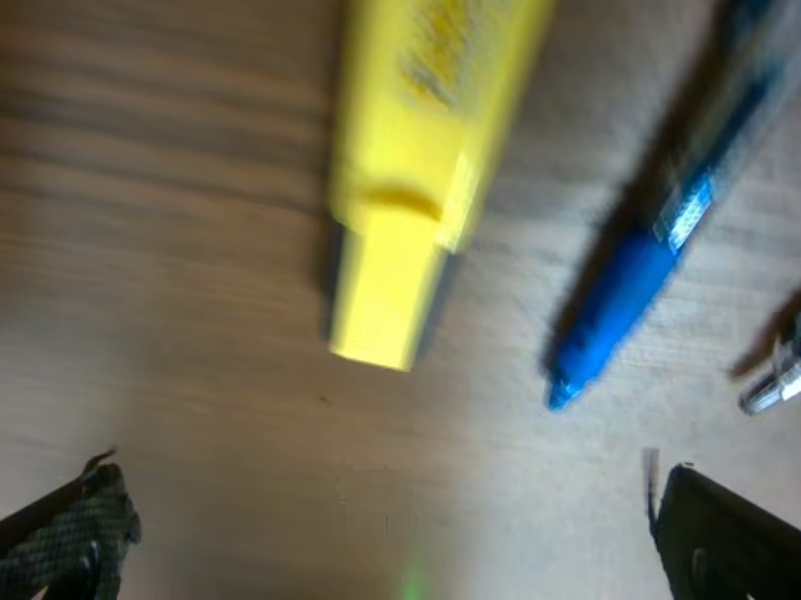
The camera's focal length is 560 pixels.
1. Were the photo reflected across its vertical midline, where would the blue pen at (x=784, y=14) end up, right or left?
Left.
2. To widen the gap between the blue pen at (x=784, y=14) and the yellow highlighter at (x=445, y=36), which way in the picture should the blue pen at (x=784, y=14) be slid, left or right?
Right.
